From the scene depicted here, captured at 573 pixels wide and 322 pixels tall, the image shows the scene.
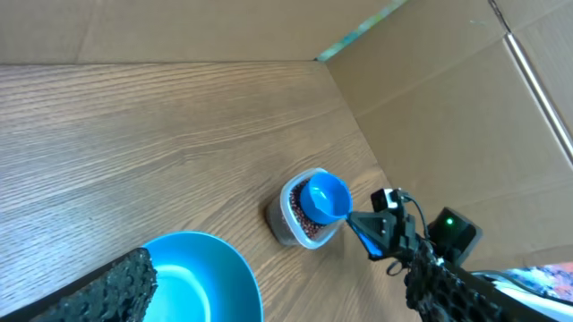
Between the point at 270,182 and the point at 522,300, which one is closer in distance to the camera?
the point at 522,300

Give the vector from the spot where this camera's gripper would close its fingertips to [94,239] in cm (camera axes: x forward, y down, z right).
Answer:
(22.8, 5.4, -21.5)

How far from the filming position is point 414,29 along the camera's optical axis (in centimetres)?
79.4

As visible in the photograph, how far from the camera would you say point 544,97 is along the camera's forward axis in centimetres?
68.3

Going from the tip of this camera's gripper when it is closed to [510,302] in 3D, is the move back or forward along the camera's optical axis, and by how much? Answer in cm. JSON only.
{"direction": "back", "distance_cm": 3.3}

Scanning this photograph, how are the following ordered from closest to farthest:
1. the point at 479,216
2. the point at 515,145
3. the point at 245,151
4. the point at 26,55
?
the point at 26,55 < the point at 245,151 < the point at 515,145 < the point at 479,216

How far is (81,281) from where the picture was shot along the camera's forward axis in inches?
2.76

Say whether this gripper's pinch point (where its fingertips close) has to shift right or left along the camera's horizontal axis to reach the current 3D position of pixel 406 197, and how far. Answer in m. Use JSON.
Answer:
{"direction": "right", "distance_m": 0.226}

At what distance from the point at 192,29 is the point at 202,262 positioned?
349 millimetres

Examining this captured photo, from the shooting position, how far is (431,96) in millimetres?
812

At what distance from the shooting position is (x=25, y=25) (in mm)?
301

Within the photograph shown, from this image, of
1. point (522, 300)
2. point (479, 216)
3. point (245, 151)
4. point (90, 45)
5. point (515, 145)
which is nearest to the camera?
point (90, 45)

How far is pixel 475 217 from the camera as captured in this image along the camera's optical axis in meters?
0.834

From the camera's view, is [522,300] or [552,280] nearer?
[522,300]

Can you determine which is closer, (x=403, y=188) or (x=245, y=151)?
(x=245, y=151)

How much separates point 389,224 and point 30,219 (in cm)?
48.5

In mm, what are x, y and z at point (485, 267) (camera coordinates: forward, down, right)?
(856, 317, 590)

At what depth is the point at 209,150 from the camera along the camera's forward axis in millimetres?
485

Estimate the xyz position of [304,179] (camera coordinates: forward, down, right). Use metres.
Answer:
(0.521, 0.032, 0.031)

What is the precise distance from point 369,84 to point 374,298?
0.604 m

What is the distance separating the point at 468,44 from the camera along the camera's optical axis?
73.5cm

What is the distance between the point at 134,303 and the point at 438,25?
903 millimetres

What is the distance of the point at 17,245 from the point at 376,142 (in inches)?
34.20

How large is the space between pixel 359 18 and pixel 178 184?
65.2cm

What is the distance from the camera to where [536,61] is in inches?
26.55

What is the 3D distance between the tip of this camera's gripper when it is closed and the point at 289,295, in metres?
0.435

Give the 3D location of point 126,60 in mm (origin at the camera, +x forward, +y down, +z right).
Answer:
(434, -152, -242)
